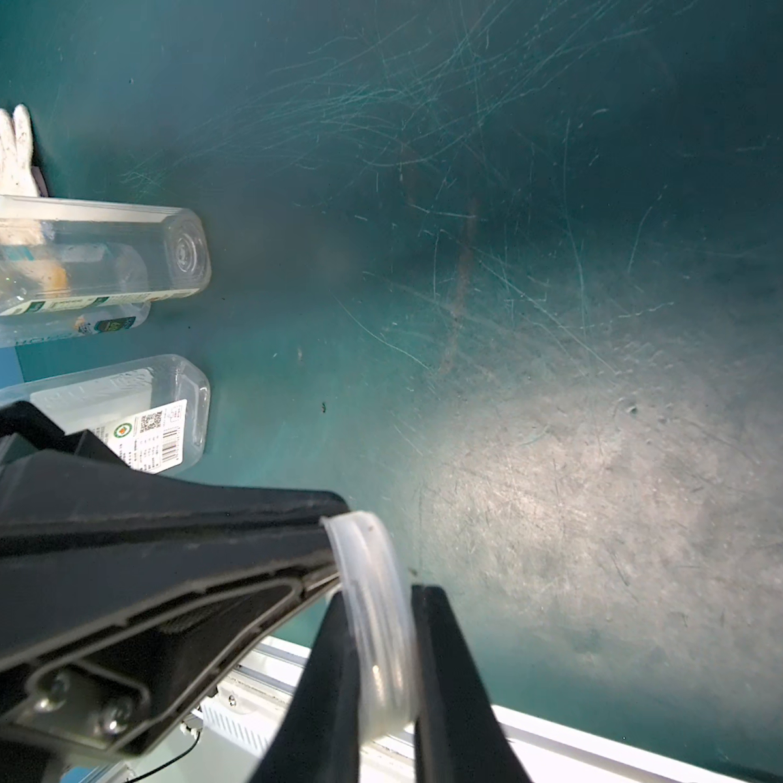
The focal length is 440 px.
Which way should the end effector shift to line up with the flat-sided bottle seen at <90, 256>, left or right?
I'd say left.

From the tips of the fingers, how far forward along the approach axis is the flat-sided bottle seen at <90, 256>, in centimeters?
Looks like 21.3 cm.

